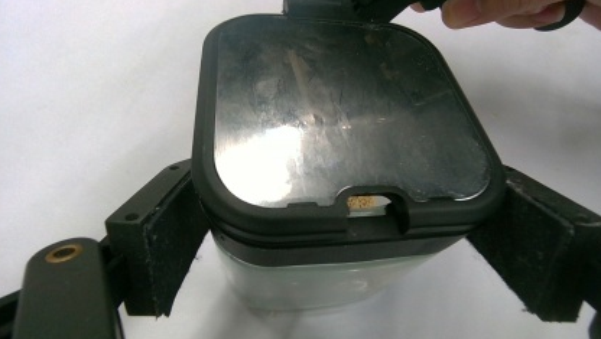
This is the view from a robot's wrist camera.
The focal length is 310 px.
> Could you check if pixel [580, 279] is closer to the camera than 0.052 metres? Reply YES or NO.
NO
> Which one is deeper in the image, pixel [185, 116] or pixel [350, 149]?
Of pixel [350, 149] and pixel [185, 116], the more distant from the viewpoint is pixel [185, 116].
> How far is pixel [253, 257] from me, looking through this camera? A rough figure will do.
The camera is separated from pixel [253, 257] by 0.07 metres.
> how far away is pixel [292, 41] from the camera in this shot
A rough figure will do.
Pixel [292, 41] appears at a camera distance of 0.09 metres.
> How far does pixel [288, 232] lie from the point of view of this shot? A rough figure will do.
From the lens, pixel [288, 232] is about 0.06 metres away.
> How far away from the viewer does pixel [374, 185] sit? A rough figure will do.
From the lens, pixel [374, 185] is about 0.07 metres away.
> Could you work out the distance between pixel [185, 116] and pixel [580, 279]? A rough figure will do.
Straight-line distance, pixel [185, 116] to pixel [580, 279]: 0.18 metres.
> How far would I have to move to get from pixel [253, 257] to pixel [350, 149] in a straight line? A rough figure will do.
Taking depth into account, pixel [253, 257] and pixel [350, 149] are 0.03 metres apart.
